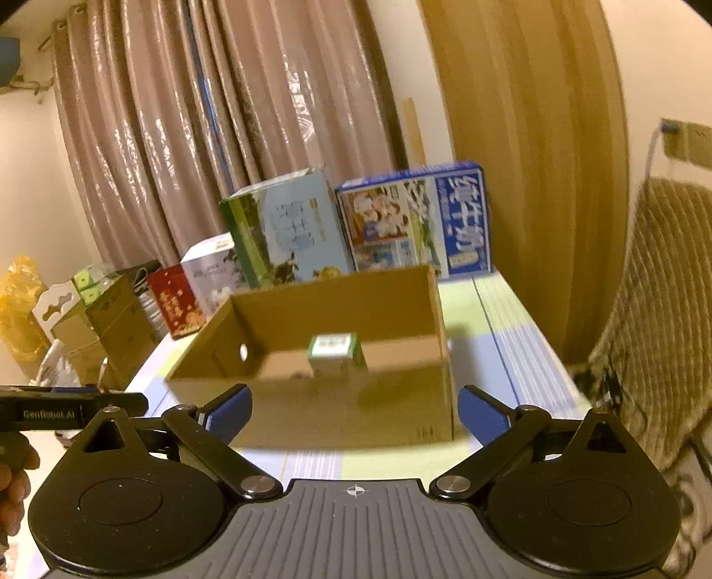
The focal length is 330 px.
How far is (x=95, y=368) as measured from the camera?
100.6 cm

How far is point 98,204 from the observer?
1.453 m

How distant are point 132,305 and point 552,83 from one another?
1.700 metres

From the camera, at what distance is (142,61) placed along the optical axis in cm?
103.3

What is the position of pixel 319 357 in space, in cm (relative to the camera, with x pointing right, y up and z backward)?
(-4.1, -5.5, -36.2)

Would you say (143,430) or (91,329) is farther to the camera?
(91,329)

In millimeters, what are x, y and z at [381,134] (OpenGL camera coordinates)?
(108, 751, -1302)

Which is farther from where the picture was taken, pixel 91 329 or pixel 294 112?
pixel 294 112

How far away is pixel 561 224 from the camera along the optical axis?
26.67 inches

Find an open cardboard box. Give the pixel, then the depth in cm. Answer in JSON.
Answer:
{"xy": [338, 401], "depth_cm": 31.8}

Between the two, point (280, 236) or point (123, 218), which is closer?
point (280, 236)

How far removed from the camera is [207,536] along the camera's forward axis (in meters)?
0.040

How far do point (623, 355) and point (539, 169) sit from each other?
0.493 metres

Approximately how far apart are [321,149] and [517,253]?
97.6 centimetres

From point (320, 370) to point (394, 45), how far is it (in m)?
1.010

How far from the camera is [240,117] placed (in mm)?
1246

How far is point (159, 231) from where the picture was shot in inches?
57.37

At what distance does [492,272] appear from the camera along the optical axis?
2.120ft
